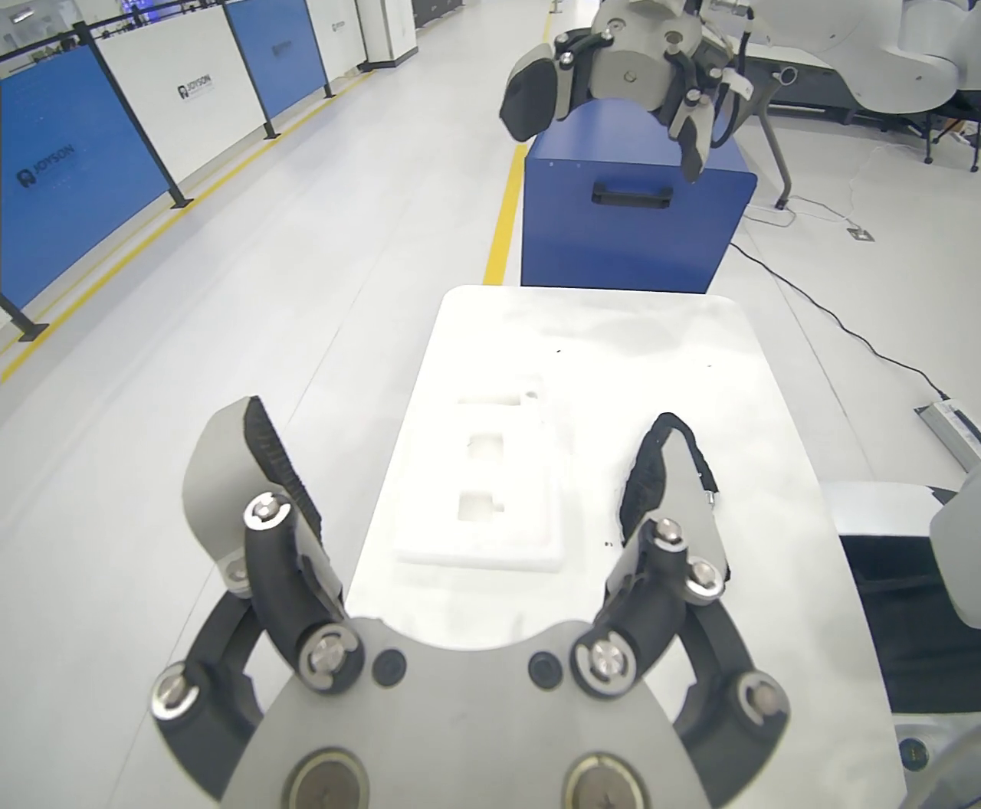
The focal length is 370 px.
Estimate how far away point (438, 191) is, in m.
2.46
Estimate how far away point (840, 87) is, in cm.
280.4
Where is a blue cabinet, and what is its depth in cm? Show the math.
Location: (627, 231)
Edges: (523, 191), (749, 201)
Size in the image = √((749 - 523)² + (201 - 191)²) = 226 px
Actual size ≈ 40.9 cm
Depth = focal length × actual size / size in the image = 370 × 40.9 / 226 = 67.0 cm
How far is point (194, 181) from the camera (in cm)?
298.5
